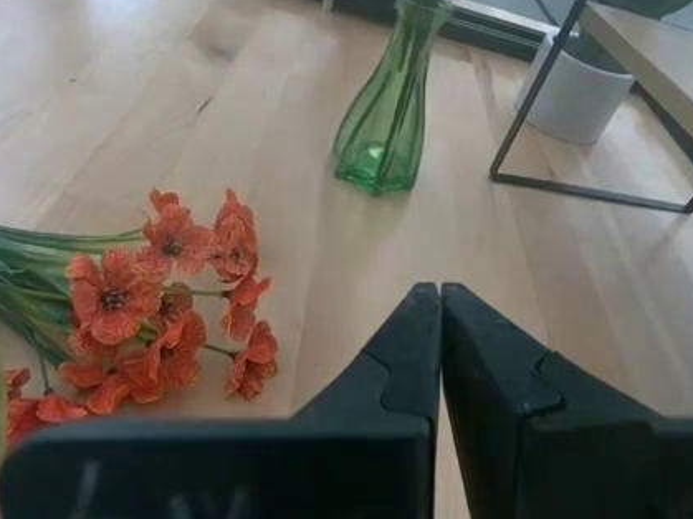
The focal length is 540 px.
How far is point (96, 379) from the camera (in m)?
0.199
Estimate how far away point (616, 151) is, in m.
0.543
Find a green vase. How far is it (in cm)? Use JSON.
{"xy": [384, 119], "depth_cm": 34.4}
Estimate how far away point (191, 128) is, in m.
0.370
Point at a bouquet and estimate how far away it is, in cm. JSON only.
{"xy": [83, 291], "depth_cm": 19.4}
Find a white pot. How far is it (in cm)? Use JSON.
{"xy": [583, 91], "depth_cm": 49.2}
